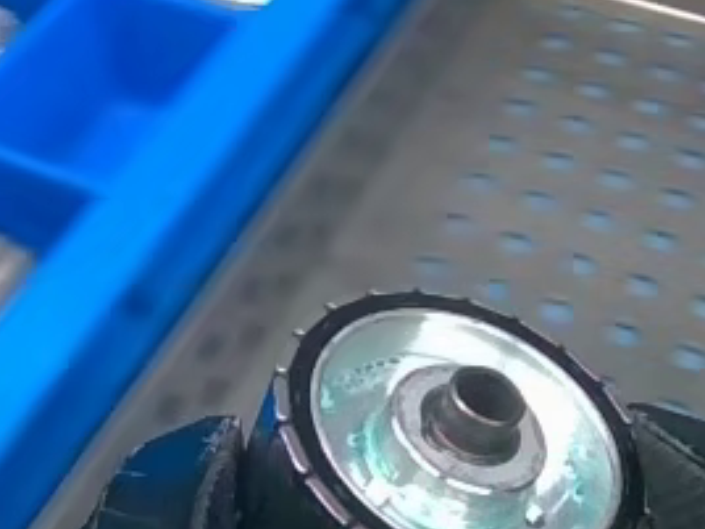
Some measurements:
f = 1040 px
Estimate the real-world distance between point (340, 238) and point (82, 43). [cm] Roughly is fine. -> 8
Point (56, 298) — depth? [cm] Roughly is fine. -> 17
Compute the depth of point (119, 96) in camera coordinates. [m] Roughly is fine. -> 0.26
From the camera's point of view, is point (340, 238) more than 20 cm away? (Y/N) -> Y
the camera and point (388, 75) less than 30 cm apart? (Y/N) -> Y
